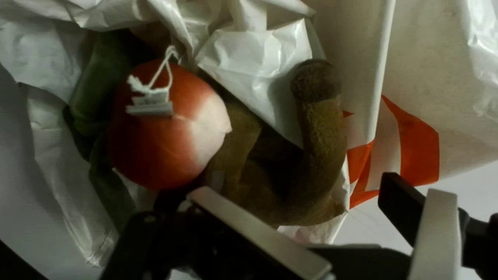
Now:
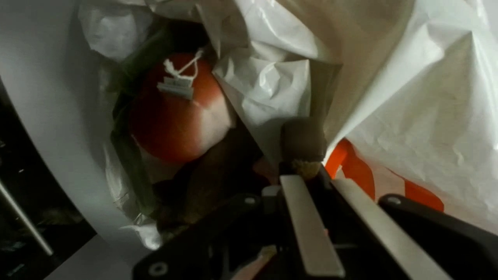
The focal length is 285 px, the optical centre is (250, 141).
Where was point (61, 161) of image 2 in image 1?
[14, 229]
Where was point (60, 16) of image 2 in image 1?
out of view
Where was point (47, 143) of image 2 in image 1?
out of view
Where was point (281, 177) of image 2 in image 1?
on the gripper
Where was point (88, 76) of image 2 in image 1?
[24, 125]
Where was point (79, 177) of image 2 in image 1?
[39, 241]
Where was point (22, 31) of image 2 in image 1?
out of view
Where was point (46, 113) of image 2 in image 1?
out of view
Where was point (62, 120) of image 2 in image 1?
[5, 182]
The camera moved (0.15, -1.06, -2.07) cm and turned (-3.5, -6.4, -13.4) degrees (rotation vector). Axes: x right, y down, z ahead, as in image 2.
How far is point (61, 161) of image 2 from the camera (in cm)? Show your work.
In image 1: (14, 229)
Lens distortion: small
With the camera's turn undone = (14, 229) rotated by (3.5, 6.4, 13.4) degrees = (55, 156)
Parallax in x = 55 - 61 = -6 px, too small to triangulate
Estimated depth ~ 56.0 cm
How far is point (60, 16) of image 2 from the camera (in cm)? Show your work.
In image 1: out of view, so can't triangulate
Estimated depth ~ 35.4 cm
